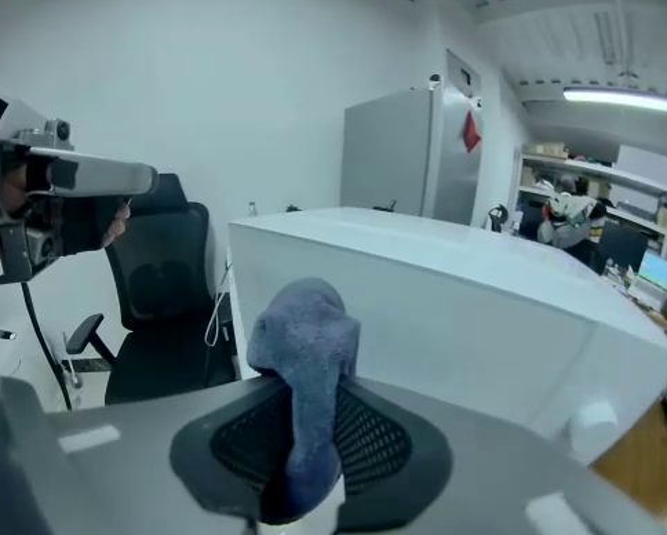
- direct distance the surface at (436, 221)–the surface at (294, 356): 373 millimetres
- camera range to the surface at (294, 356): 85 millimetres
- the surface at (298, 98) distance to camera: 917 millimetres
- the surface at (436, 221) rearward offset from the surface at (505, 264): 209 millimetres
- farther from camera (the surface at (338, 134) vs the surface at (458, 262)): the surface at (338, 134)
